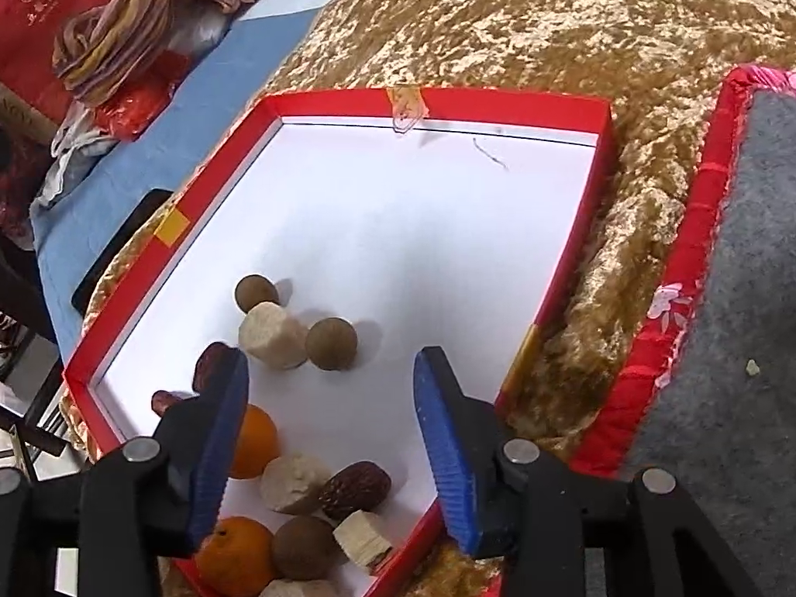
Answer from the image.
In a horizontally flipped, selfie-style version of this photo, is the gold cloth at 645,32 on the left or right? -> Left.
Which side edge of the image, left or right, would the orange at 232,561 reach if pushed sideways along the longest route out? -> Right.
